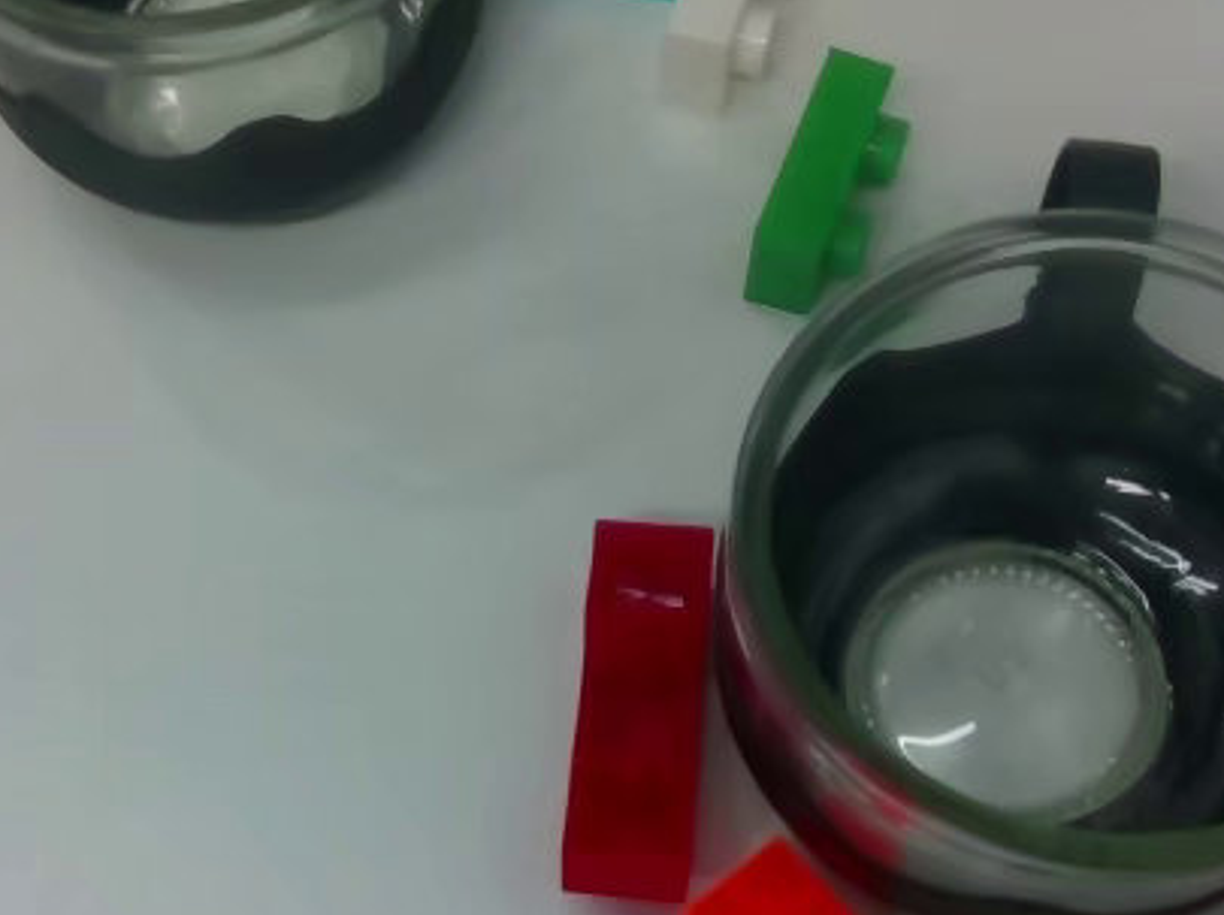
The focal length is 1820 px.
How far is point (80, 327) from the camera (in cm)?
26.6
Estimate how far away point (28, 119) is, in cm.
25.0
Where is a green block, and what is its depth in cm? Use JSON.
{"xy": [808, 240], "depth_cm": 24.8}
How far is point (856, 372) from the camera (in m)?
0.216
